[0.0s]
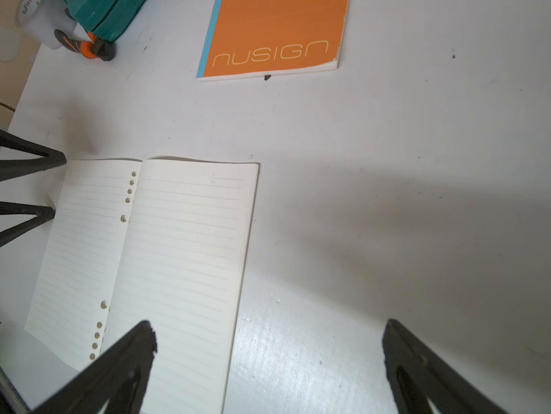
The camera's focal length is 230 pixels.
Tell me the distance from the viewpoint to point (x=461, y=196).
about 0.155 meters
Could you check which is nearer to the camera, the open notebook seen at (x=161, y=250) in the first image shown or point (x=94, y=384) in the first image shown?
point (x=94, y=384) in the first image shown
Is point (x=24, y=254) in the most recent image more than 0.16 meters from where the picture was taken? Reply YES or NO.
YES
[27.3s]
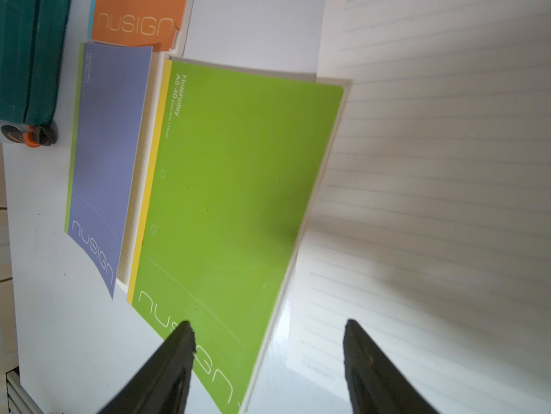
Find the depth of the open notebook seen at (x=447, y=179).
about 0.109 meters
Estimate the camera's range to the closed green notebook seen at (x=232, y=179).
about 0.157 meters
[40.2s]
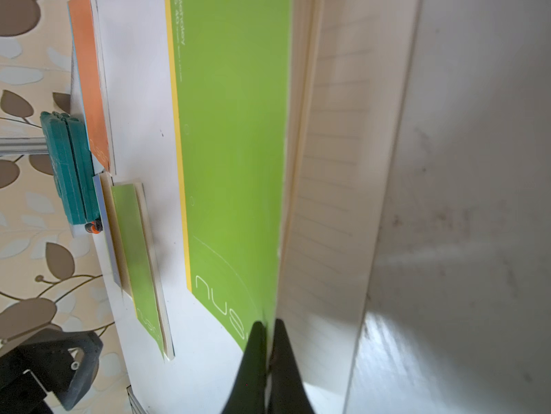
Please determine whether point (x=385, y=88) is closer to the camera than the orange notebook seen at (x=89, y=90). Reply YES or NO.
YES
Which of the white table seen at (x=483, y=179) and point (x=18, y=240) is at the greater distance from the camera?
point (x=18, y=240)
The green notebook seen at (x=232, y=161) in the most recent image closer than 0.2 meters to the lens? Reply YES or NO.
YES
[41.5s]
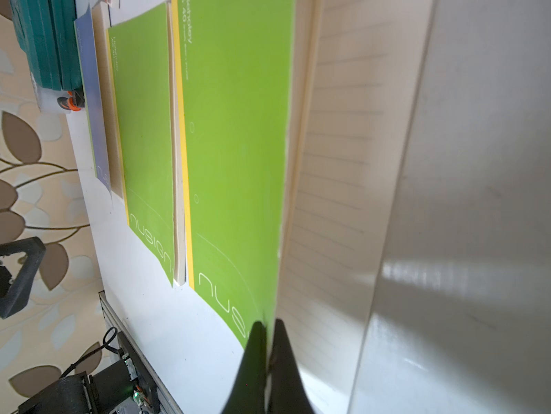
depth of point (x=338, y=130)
about 0.091 meters
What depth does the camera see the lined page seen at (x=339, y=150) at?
about 0.092 meters
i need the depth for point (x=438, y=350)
about 0.085 meters
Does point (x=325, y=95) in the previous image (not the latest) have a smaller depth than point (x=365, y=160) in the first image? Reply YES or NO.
YES
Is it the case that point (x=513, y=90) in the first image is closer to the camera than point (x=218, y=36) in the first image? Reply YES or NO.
YES
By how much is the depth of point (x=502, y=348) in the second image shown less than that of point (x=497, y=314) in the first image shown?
0.035 meters
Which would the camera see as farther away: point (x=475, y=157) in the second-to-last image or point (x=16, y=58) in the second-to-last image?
point (x=16, y=58) in the second-to-last image
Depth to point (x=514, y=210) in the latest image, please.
about 0.066 meters
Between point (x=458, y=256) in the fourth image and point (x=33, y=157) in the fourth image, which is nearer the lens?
point (x=458, y=256) in the fourth image
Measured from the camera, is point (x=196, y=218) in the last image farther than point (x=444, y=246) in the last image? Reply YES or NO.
YES
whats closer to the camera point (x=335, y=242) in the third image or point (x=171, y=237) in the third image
point (x=335, y=242) in the third image
